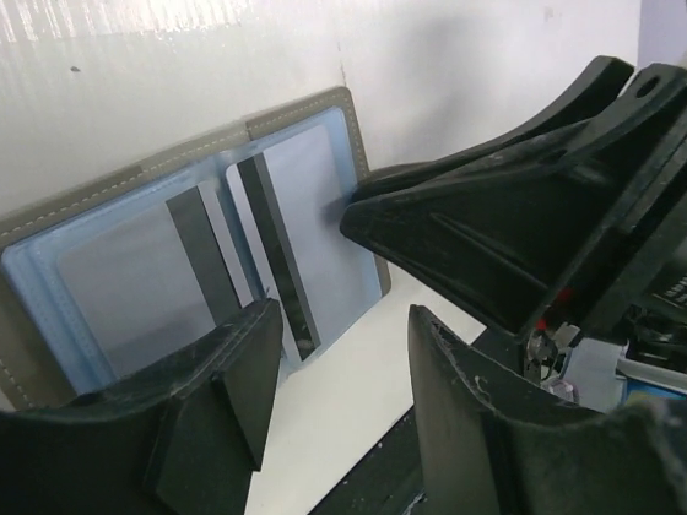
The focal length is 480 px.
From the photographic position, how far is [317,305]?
8.14 inches

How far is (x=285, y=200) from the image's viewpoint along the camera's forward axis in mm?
185

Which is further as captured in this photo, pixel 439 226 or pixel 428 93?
pixel 428 93

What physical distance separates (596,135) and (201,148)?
12.8 centimetres

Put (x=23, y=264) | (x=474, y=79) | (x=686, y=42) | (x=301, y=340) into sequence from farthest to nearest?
(x=686, y=42)
(x=474, y=79)
(x=301, y=340)
(x=23, y=264)

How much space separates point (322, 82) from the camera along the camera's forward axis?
19.9cm

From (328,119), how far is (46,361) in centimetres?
13.3

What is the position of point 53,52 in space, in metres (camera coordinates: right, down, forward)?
(-0.077, -0.055, 0.129)

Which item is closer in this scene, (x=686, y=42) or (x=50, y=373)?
(x=50, y=373)

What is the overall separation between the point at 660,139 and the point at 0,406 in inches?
8.06

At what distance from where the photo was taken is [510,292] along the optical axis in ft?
0.580

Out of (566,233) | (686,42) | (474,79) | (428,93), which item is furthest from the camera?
(686,42)

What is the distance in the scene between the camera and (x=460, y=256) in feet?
0.593

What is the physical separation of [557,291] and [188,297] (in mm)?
128

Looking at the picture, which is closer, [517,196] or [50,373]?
[50,373]

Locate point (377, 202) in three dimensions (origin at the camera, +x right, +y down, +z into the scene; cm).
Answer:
(1.3, -2.1, 18.5)

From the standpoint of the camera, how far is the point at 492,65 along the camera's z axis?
30.0 centimetres

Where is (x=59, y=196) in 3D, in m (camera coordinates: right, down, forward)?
(-0.078, -0.017, 0.134)

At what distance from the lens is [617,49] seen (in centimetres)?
48.4

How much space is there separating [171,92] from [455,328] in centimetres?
23.4

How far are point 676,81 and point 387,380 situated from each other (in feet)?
0.632

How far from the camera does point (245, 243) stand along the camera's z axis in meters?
0.175

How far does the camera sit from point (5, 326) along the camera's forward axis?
129 mm
